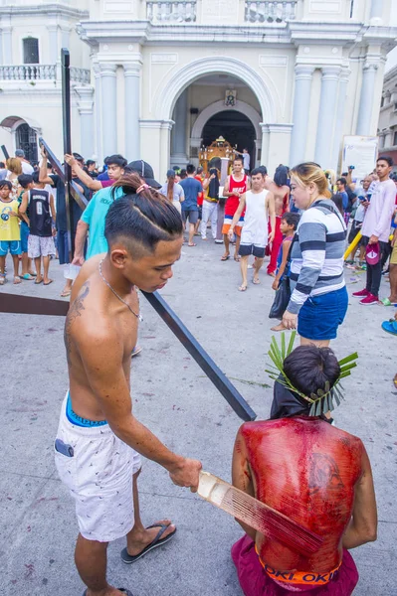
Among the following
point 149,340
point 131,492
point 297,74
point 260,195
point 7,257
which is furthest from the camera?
point 297,74

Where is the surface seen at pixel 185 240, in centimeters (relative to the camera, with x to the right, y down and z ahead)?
(-31, -139, 1075)

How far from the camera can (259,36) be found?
13.0 metres

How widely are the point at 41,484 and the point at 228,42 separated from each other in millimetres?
13799

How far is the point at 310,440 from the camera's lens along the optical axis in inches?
58.5

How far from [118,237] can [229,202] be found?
7138 mm

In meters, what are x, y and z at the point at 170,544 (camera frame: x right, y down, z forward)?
(-0.14, 1.22, 2.18)

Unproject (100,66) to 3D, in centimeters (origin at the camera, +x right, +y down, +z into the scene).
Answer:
(-296, -706, 1348)

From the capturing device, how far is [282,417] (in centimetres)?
161

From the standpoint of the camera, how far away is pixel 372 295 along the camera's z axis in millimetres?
6246

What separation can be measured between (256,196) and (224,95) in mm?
12803

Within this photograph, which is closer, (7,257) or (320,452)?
(320,452)

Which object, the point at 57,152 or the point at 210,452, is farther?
the point at 57,152

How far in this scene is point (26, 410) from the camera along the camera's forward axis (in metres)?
3.26

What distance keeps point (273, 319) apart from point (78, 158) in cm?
401

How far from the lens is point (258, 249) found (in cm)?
673

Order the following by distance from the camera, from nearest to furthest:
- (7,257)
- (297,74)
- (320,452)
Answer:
(320,452)
(7,257)
(297,74)

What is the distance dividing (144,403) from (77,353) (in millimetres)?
2023

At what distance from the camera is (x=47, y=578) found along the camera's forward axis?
1.98 m

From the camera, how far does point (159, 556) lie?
212cm

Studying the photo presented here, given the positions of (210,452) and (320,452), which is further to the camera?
(210,452)

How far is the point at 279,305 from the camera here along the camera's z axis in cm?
395

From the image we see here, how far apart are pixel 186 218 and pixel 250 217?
389 cm
